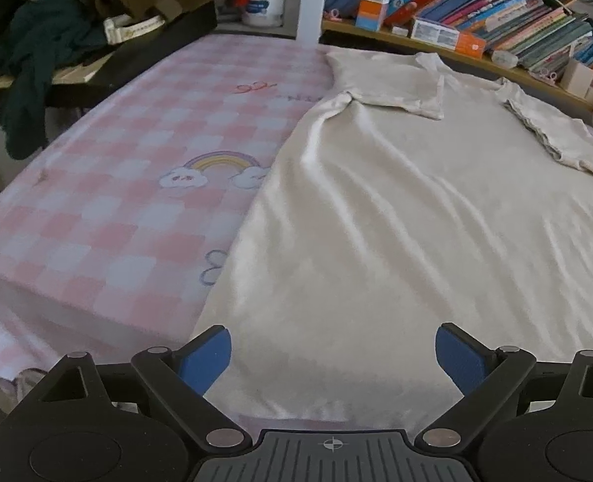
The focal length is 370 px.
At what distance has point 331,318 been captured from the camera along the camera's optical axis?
0.664ft

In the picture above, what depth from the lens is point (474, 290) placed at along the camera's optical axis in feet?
0.740

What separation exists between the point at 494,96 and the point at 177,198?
1.713 feet

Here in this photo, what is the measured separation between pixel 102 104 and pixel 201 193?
8.94 inches

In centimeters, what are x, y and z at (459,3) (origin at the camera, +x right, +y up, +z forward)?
(30.1, 46.0, 55.4)

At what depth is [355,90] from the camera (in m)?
0.409

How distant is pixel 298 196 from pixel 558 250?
0.742ft

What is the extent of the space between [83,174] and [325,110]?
0.811 feet

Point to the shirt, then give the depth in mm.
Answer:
(433, 216), 275 mm

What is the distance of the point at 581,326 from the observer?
20.5cm

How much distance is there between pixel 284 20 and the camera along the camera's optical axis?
64.4 cm

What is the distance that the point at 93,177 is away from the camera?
27.9cm

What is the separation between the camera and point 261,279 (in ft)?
0.704

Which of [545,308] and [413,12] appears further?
[413,12]

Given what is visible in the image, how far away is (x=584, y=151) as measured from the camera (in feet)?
1.413

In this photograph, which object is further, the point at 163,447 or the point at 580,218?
the point at 580,218

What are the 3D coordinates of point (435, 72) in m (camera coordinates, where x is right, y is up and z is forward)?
(0.217, 0.272, 0.520)

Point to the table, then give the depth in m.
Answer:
(101, 206), 0.256 m

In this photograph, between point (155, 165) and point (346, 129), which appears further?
point (346, 129)
